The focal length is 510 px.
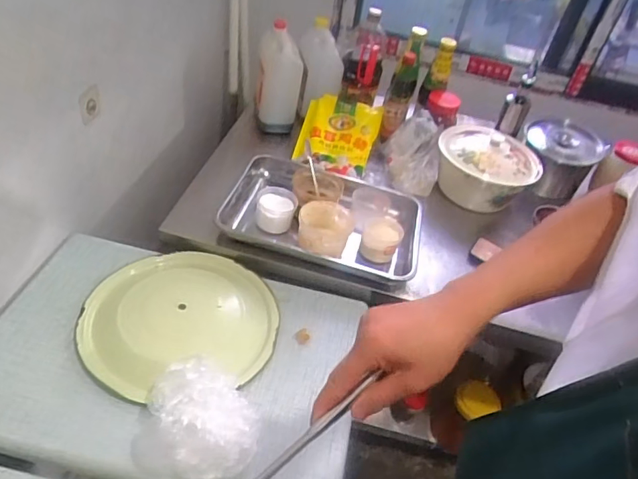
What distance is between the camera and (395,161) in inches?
46.98

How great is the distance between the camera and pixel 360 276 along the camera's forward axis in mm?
913

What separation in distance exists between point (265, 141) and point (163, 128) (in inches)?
12.77

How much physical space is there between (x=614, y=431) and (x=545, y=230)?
0.800 feet

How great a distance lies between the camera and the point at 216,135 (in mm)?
1528

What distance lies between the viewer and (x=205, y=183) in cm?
103.3

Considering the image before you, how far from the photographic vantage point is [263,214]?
0.950 metres

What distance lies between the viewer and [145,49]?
1.161 metres

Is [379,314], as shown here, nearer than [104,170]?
Yes

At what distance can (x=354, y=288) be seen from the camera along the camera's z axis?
93.0 centimetres

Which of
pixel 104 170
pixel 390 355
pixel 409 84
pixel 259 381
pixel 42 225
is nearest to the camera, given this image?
pixel 390 355

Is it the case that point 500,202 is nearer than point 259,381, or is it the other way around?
point 259,381

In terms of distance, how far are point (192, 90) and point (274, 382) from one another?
900 mm

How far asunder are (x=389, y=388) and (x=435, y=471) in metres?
1.165

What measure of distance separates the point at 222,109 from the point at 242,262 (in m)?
0.753

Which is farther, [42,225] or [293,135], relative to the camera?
[293,135]

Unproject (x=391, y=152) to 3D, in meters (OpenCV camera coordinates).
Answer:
(0.170, -0.204, 1.212)

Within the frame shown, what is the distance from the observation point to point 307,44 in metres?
1.160

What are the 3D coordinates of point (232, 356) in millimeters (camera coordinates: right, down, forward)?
(-134, 181, 796)

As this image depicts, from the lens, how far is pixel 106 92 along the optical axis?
1.109 metres

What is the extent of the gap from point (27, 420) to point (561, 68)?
1565 millimetres

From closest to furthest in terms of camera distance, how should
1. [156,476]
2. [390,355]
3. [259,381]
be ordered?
[390,355], [156,476], [259,381]

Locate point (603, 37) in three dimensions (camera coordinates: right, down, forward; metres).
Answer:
(0.775, -0.549, 1.402)
